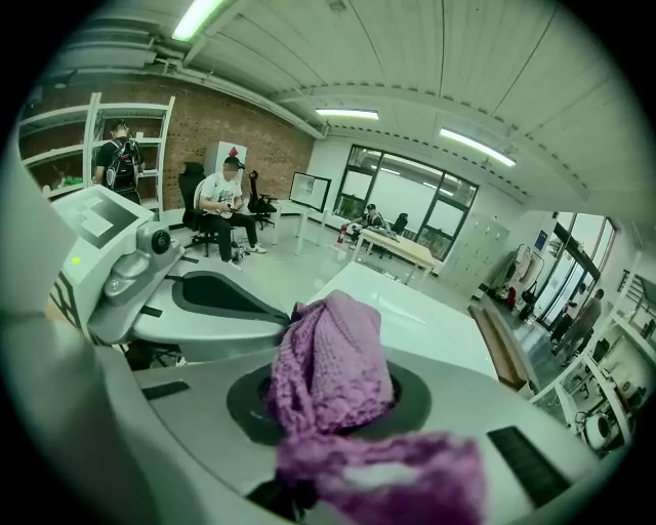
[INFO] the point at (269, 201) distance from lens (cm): 296.8
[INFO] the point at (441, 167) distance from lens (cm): 298.4
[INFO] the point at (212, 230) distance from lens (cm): 154.1
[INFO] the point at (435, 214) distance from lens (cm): 351.5
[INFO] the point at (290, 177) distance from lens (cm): 405.9
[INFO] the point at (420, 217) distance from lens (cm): 371.8
